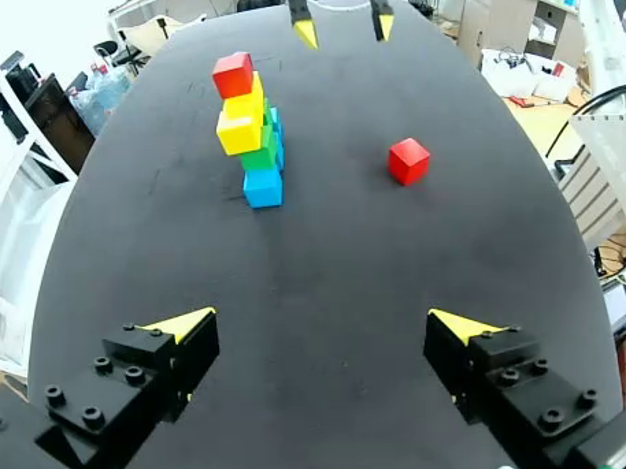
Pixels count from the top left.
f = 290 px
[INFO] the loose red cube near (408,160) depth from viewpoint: 25.8 cm
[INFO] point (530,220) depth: 24.3 cm
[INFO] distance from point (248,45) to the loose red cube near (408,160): 44.3 cm
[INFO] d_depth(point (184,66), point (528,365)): 41.9 cm
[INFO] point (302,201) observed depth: 28.3 cm
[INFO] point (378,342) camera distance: 21.3 cm
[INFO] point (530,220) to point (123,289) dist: 43.5 cm
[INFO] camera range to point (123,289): 25.3 cm
